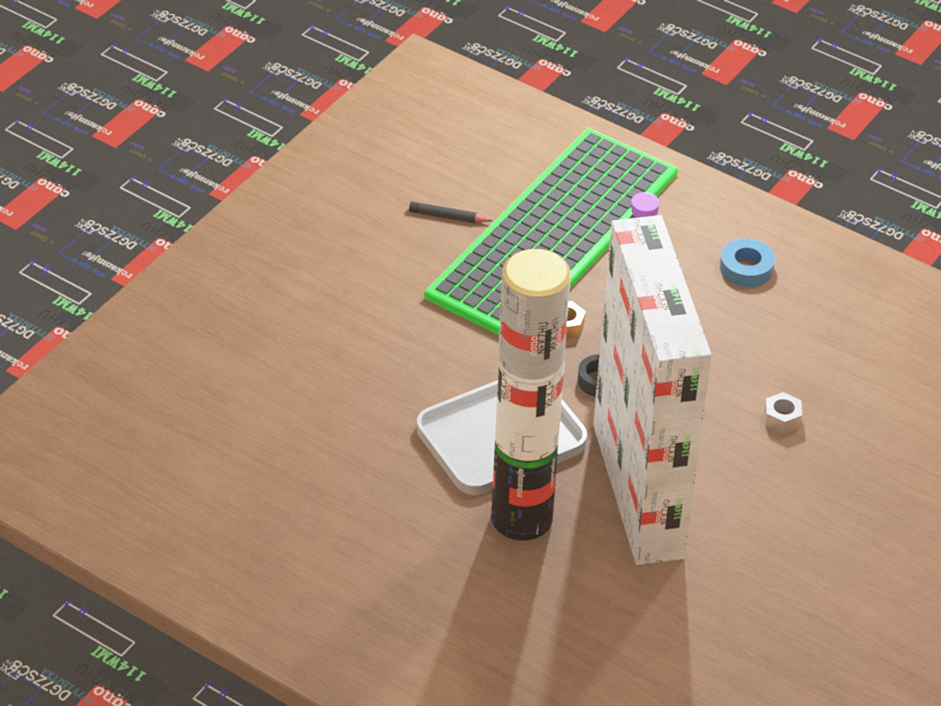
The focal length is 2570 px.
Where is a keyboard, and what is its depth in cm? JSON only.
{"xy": [553, 222], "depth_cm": 304.6}
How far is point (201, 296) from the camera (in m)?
2.966
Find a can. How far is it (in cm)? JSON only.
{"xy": [523, 495], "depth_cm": 266.2}
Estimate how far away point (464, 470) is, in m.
2.783
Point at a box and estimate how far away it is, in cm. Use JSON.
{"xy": [650, 388], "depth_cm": 253.2}
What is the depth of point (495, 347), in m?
2.919
